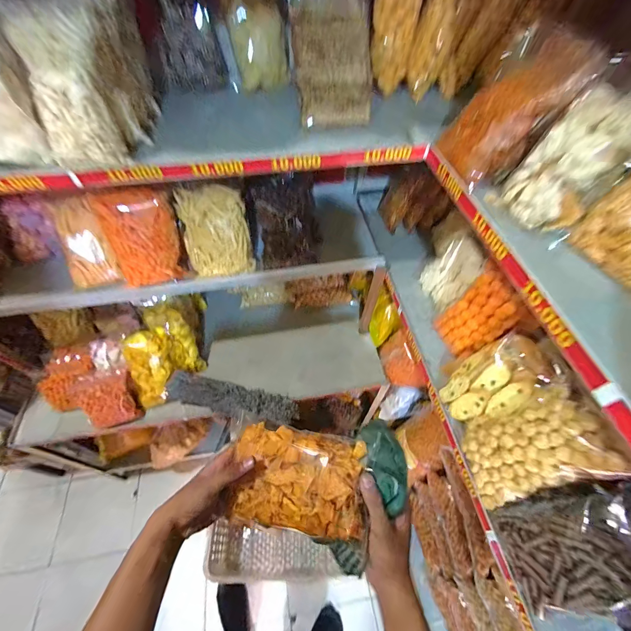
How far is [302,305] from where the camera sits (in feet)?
3.786

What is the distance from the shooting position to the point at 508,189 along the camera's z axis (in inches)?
18.26

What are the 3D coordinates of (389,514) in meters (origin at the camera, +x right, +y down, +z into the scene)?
(0.086, 0.232, 0.372)

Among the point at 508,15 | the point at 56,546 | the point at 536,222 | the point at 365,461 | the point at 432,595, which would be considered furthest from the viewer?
the point at 56,546

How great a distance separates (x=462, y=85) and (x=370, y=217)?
0.384 m

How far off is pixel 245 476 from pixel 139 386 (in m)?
0.662

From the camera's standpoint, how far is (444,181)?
0.542 metres

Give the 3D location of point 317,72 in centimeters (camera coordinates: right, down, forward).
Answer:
(0.4, -46.2, 60.6)

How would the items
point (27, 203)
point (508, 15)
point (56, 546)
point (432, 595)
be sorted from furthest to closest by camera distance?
point (56, 546), point (432, 595), point (27, 203), point (508, 15)

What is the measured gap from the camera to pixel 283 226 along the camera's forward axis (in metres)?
0.811

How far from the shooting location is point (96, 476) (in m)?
1.294

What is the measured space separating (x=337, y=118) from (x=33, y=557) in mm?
1745

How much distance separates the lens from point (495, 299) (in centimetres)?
61.2

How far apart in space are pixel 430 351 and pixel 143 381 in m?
0.808

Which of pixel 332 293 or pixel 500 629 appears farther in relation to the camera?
pixel 332 293

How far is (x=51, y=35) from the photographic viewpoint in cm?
43.6

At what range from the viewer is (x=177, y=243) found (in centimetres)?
78.7

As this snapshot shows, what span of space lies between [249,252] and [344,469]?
603mm

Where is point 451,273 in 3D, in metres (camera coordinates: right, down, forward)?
(0.333, -0.103, 0.780)

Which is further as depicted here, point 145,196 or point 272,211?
point 272,211

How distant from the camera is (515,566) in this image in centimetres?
48.5

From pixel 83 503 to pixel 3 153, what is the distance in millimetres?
1309

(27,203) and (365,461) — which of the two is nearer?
(365,461)
